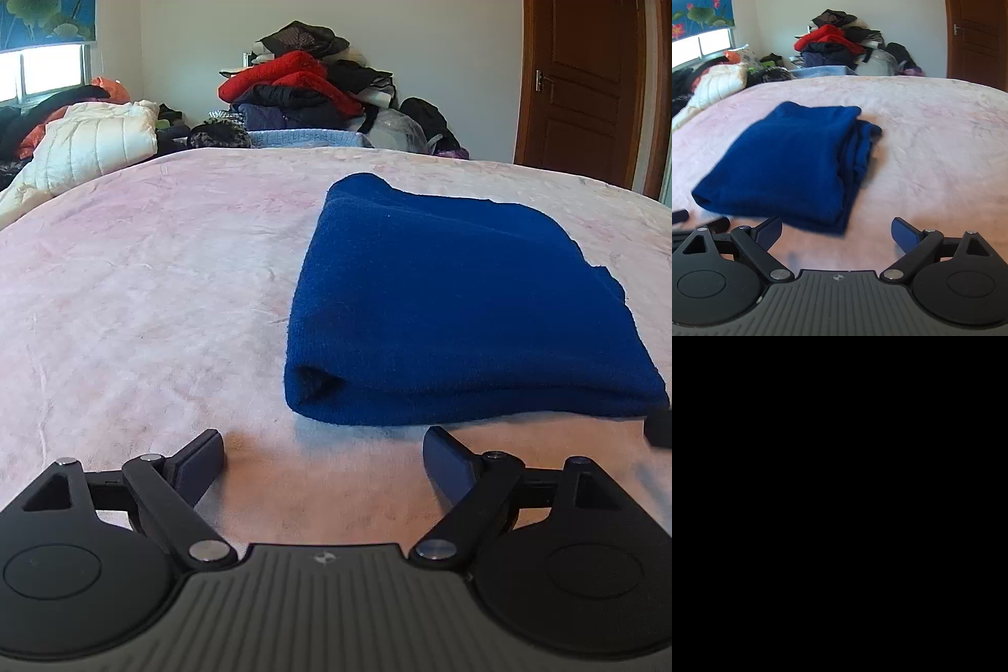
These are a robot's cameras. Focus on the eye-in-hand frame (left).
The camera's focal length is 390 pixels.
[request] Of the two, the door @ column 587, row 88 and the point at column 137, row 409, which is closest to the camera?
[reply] The point at column 137, row 409 sits closer.
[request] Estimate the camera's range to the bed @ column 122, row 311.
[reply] Somewhere near 23.0 cm.
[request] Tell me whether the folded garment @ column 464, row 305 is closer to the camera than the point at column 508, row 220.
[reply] yes
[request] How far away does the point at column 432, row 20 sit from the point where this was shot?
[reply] 168.0 cm from the camera.
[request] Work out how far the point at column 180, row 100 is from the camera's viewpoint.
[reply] 227.5 cm.
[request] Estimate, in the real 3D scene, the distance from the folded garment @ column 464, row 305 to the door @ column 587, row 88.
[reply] My estimate is 261.7 cm.
